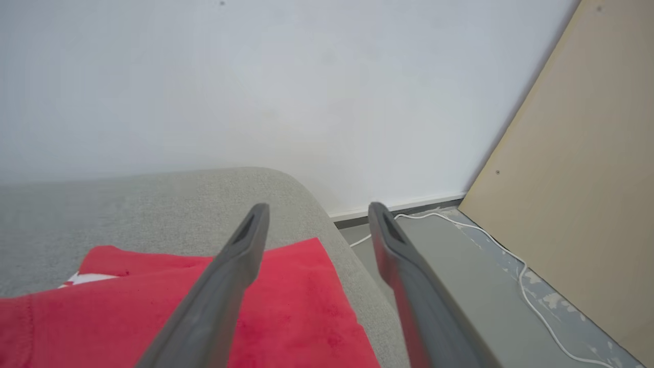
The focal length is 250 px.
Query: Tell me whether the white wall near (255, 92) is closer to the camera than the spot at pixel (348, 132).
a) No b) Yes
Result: b)
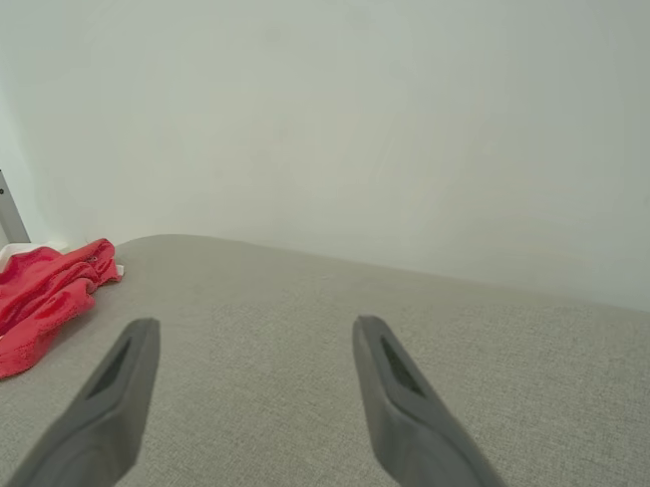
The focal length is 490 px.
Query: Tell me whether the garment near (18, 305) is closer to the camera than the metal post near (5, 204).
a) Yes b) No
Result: a)
